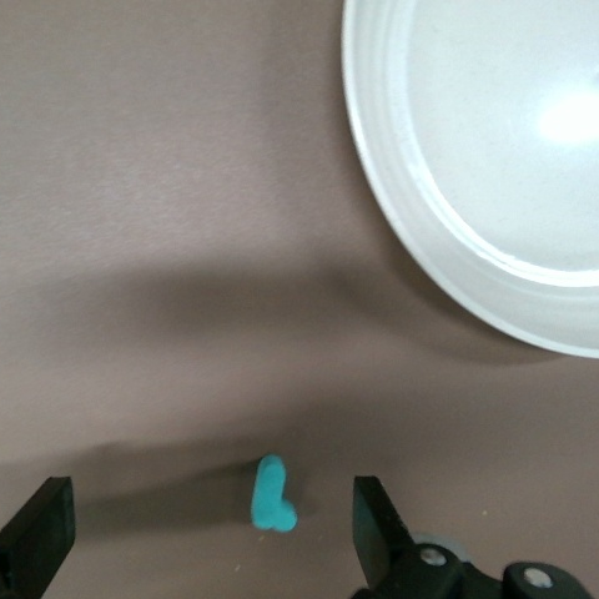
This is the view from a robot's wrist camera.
**Given the gripper's current pointing direction, how far ahead of the fingertips is the cream-white plate near x=494, y=111?
[A] 22mm
[B] 5mm
[C] 47mm
[D] 10mm**
A

**Which way and how far, horizontally and vertically, to line the fingers up with the cream-white plate near x=494, y=111?
[A] 101mm to the left, 131mm down
[B] 101mm to the left, 131mm up
[C] 101mm to the right, 131mm up
[D] 101mm to the right, 131mm down**
C

